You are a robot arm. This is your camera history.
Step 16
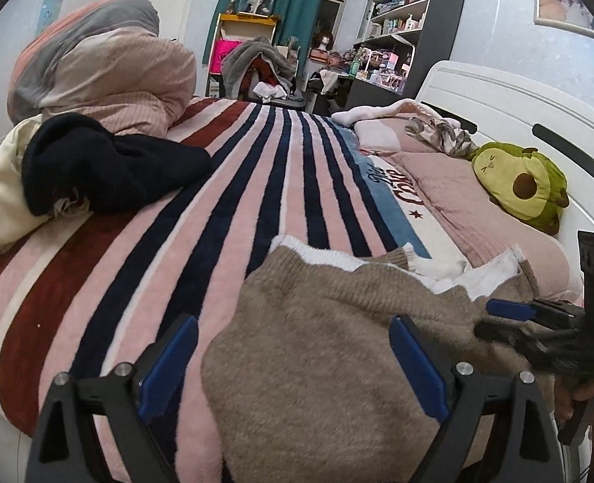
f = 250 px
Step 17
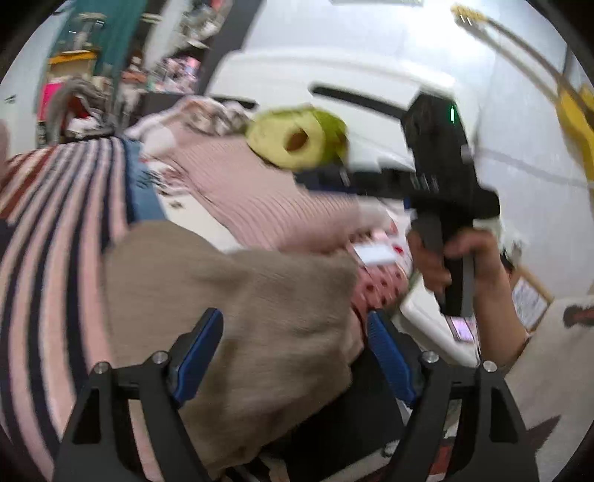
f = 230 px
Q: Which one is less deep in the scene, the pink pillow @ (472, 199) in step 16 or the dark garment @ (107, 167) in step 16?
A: dark garment
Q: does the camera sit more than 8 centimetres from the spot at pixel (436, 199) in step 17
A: yes
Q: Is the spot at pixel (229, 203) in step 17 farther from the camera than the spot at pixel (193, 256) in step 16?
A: yes
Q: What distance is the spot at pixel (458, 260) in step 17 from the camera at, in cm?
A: 14.1
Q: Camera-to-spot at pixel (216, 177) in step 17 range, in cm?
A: 54.4
